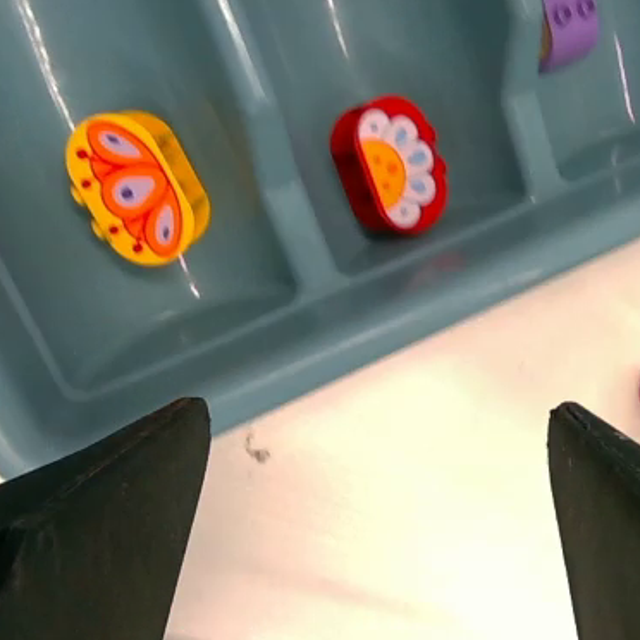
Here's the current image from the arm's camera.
Would turning the camera right reduce the error in centring the purple brick located at [563, 2]? -> yes
Does moving the orange-yellow butterfly brick located at [138, 191] to the image centre require increasing its x-coordinate? -> yes
Would nudging the red flower brick located at [389, 167] rightward in the camera's view give it more room from the orange-yellow butterfly brick located at [138, 191]? -> yes
Looking at a see-through print of this image from behind, is the purple brick located at [563, 2] to the right or left of the red flower brick located at [389, 167]? -> left
